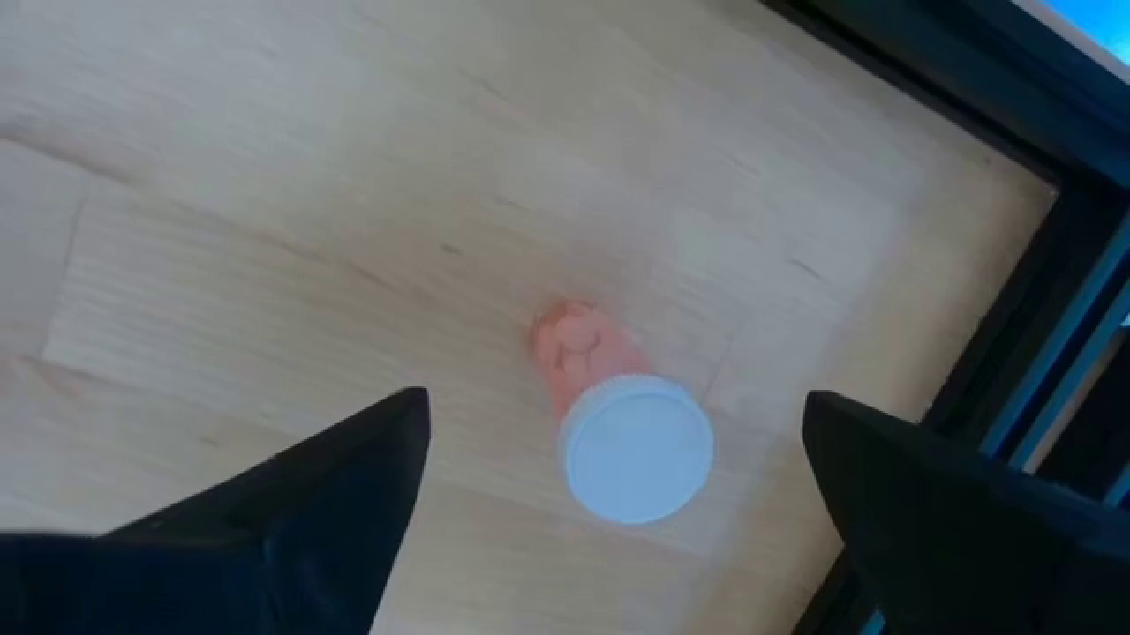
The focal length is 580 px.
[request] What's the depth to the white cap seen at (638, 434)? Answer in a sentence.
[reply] The distance from the camera to the white cap seen at (638, 434) is 9.5 centimetres.
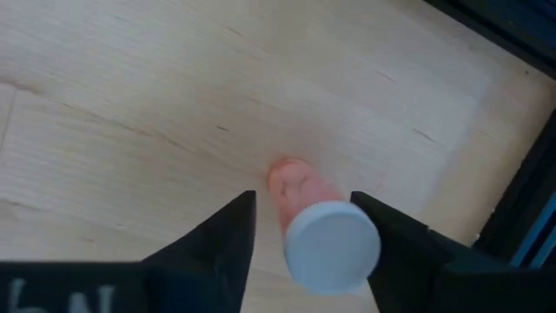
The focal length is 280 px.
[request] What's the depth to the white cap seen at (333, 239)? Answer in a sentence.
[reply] The distance from the camera to the white cap seen at (333, 239) is 7.4 centimetres.
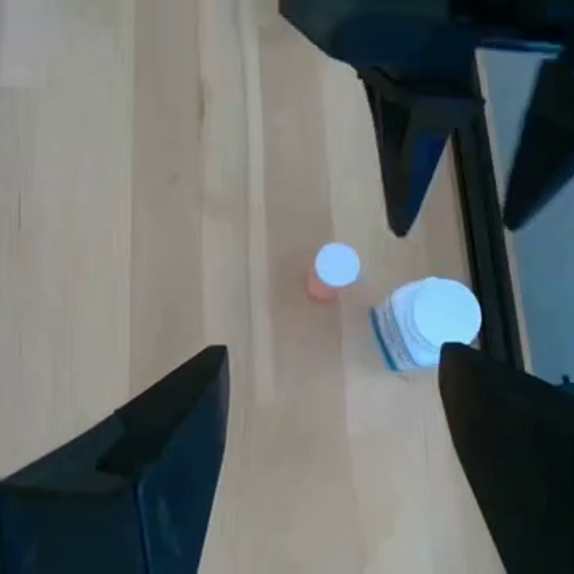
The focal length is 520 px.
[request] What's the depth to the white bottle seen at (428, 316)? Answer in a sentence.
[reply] The distance from the camera to the white bottle seen at (428, 316) is 28.0 centimetres.
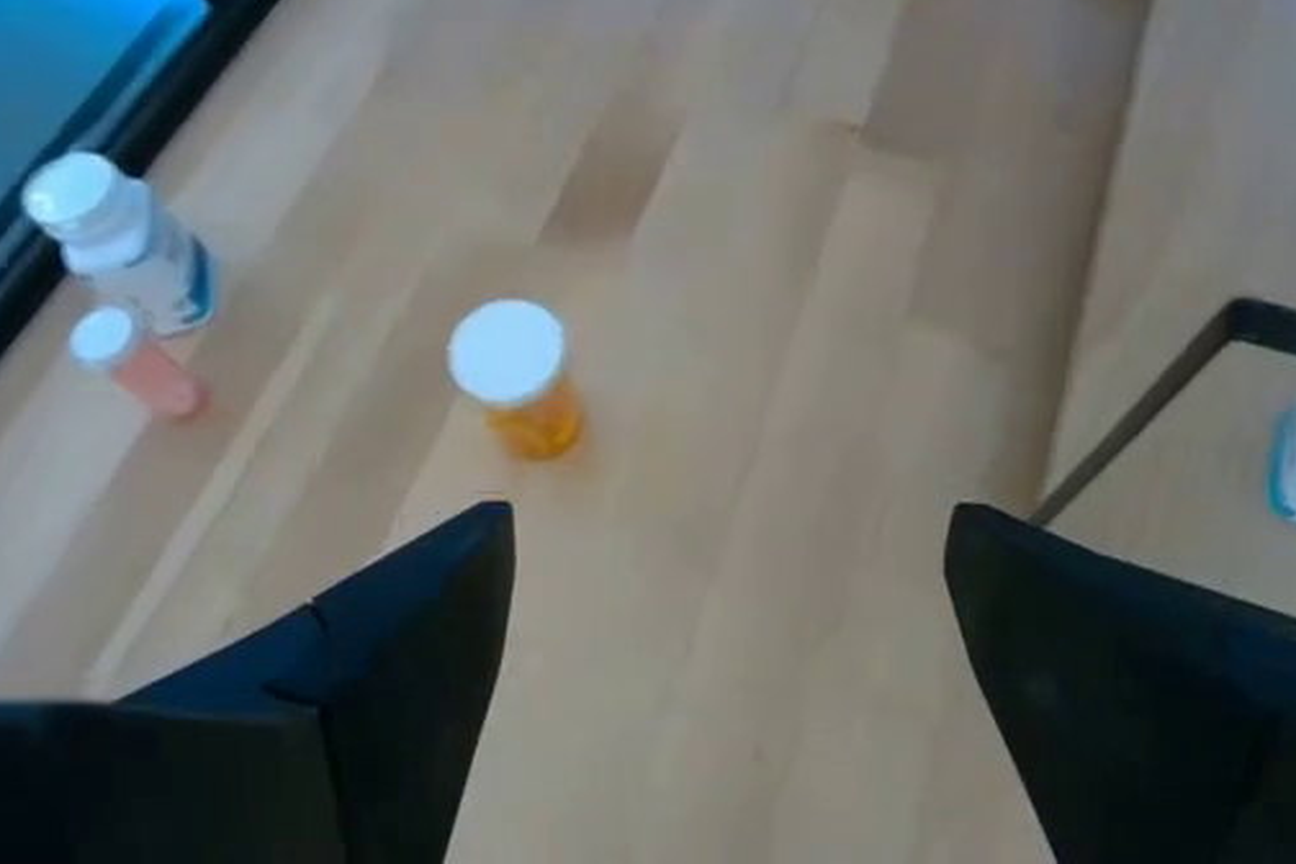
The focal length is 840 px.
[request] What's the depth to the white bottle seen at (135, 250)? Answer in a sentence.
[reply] The distance from the camera to the white bottle seen at (135, 250) is 37.2 centimetres.
